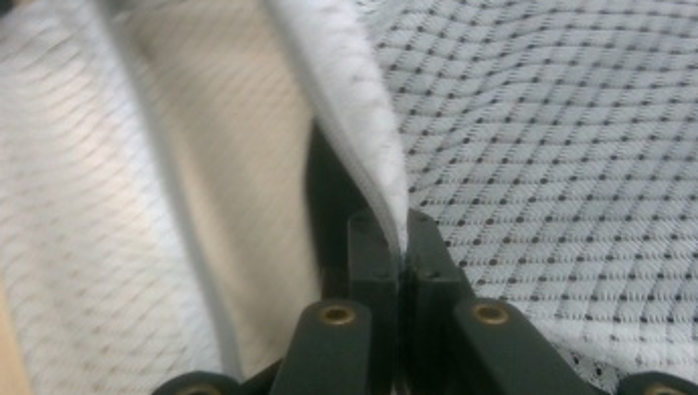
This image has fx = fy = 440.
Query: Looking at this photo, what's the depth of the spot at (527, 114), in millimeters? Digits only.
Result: 152
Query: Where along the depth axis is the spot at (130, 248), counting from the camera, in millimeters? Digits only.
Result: 145
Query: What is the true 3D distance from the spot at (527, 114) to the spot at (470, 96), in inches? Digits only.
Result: 0.8
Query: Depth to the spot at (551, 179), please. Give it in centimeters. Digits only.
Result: 14.5
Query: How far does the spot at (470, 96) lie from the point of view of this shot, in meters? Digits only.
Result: 0.155
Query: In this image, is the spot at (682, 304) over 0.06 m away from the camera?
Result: Yes
